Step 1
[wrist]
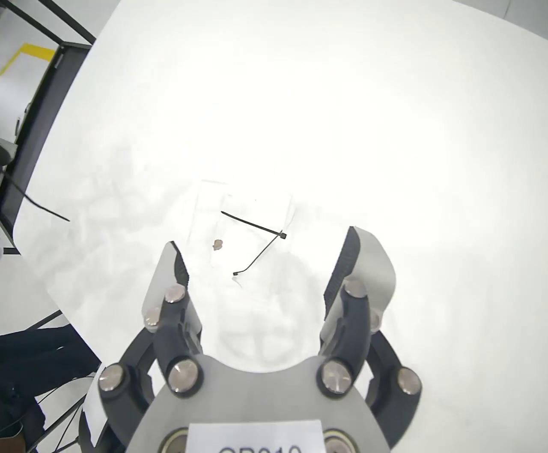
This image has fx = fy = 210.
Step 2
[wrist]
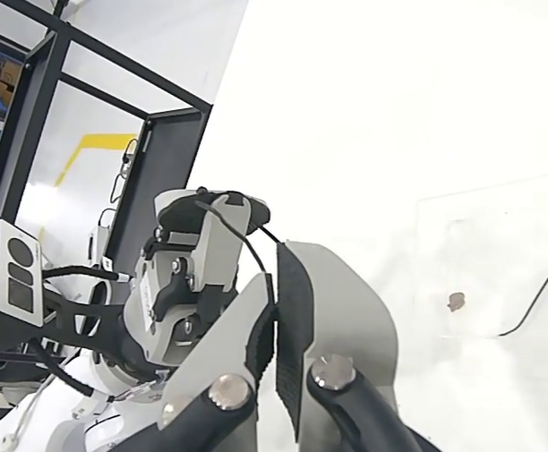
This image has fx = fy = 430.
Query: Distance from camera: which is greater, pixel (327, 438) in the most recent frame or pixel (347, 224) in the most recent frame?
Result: pixel (347, 224) in the most recent frame
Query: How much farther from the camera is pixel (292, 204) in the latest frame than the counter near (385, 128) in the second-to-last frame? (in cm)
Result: 24.1
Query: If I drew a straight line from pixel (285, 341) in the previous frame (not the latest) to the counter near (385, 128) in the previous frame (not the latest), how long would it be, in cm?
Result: 23.7
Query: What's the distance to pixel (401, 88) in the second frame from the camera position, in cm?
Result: 37.8
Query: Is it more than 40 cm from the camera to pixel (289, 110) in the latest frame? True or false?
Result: True
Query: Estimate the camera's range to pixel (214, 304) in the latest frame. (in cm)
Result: 24.5
